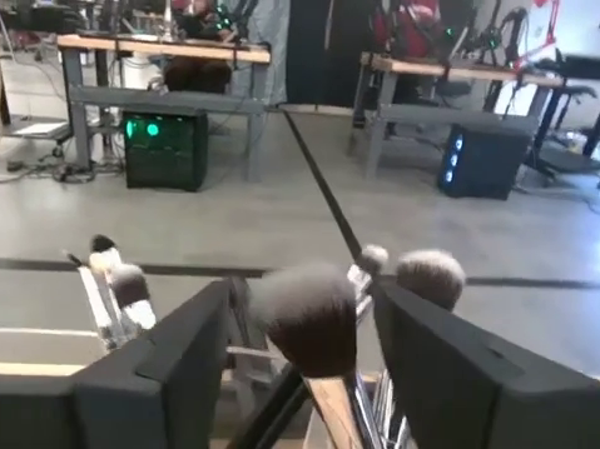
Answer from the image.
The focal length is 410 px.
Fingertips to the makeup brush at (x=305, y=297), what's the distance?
0.004 metres
